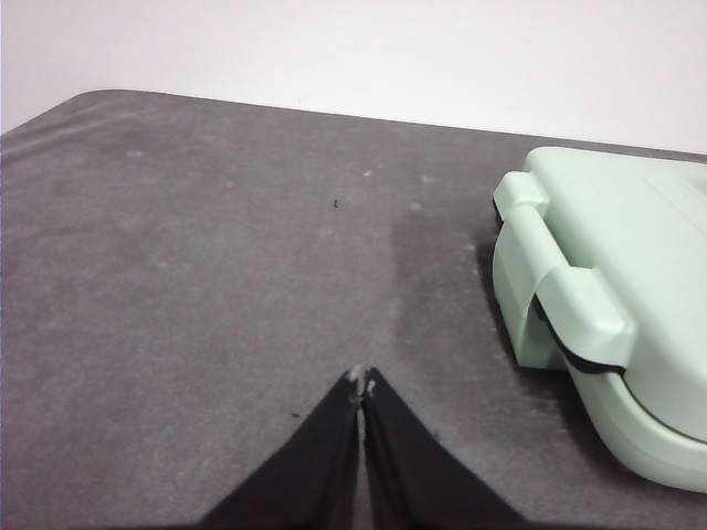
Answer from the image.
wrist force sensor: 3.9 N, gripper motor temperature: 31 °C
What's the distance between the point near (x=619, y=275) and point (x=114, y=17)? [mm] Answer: 654 mm
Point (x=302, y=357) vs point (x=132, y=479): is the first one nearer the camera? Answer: no
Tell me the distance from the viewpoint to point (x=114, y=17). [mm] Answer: 623 mm
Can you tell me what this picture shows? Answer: A robot gripper's dark fingertips point toward a mostly bare, dark grey-brown surface, with a rounded pale green appliance with a hinged lid partly in view on the right.
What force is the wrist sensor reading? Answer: The wrist force sensor reads 3.9 N.
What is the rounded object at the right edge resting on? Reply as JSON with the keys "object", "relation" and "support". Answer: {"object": "pale green appliance", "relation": "on", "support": "dark grey-brown surface"}
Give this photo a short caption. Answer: Pale green appliance on a dark surface
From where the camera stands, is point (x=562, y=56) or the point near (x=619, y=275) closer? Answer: the point near (x=619, y=275)
